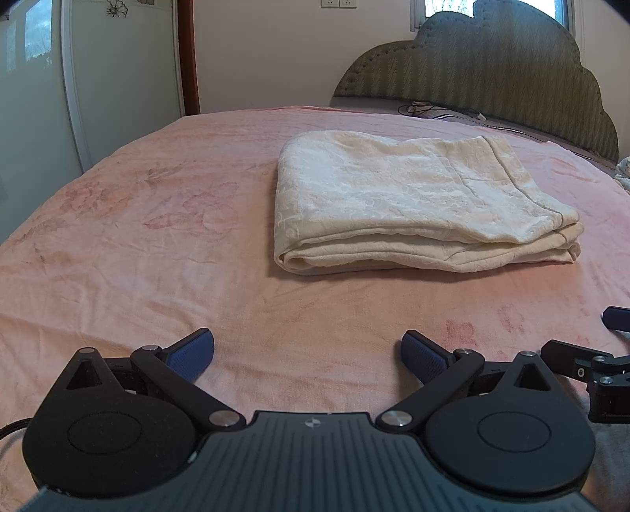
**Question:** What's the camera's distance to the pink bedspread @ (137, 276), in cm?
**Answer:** around 18.2 centimetres

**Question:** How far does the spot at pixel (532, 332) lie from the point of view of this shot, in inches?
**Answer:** around 5.8 inches

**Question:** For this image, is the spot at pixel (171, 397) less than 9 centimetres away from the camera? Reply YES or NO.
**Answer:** YES

